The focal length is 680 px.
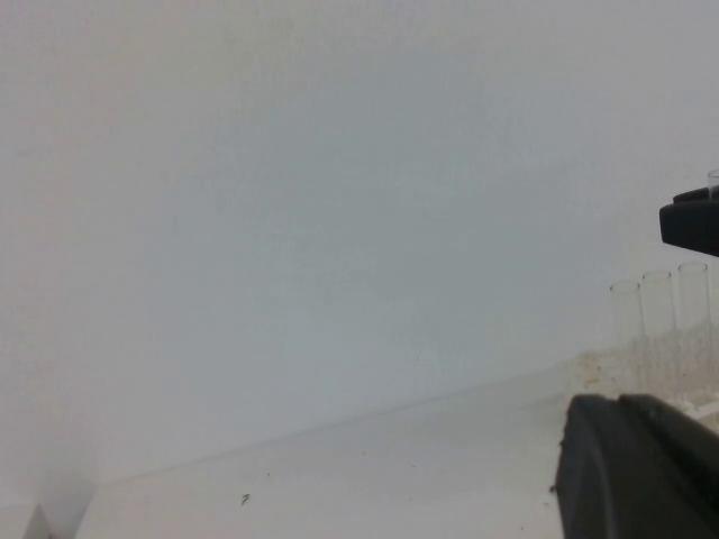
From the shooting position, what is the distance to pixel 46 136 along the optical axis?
501mm

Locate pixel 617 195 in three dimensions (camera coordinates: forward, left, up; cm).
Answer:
(59.2, -22.0, 6.8)

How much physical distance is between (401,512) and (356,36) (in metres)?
0.347

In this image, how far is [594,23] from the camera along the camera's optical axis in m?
0.547

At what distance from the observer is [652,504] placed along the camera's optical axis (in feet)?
0.257

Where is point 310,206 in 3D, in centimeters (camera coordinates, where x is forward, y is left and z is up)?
(54.7, 4.1, 5.5)

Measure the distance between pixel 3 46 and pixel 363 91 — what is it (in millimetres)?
256

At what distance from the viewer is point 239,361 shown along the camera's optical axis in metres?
0.573

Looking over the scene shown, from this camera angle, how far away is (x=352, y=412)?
23.78 inches

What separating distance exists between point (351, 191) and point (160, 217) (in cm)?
15.0

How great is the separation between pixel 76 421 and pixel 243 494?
6.03 inches

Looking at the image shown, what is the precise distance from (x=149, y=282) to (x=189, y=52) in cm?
17.8

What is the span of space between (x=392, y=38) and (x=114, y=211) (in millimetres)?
250

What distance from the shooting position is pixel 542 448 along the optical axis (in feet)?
1.627

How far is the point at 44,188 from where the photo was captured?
51.0cm

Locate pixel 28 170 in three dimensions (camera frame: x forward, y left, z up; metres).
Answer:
(0.505, 0.244, 0.077)

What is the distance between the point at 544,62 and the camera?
0.549 m

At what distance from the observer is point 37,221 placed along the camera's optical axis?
51.6 centimetres
